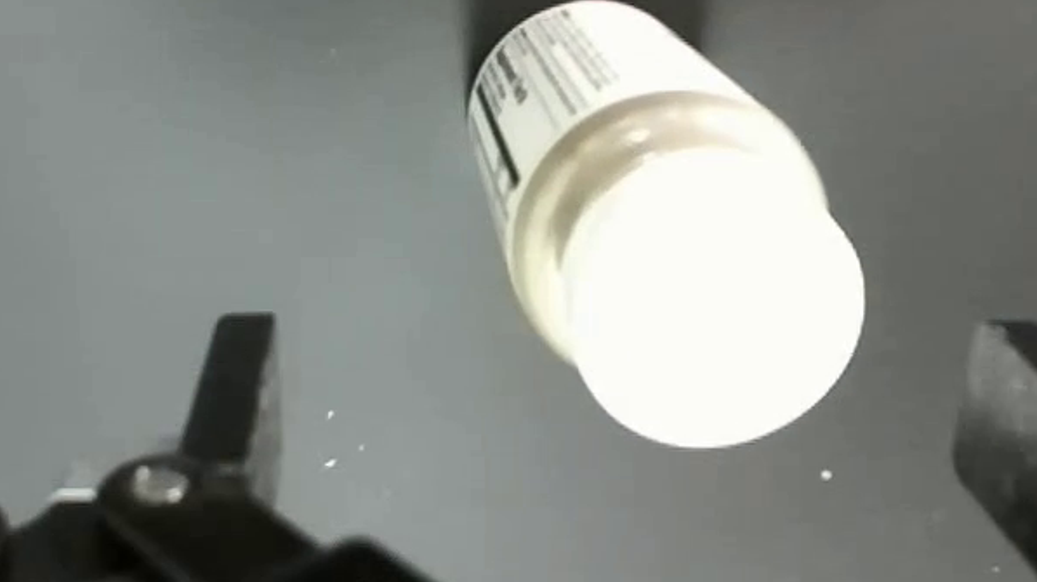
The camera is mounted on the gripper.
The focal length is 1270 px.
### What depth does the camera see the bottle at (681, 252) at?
It's roughly 7.0 in from the lens.

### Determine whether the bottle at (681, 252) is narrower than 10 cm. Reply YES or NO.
YES

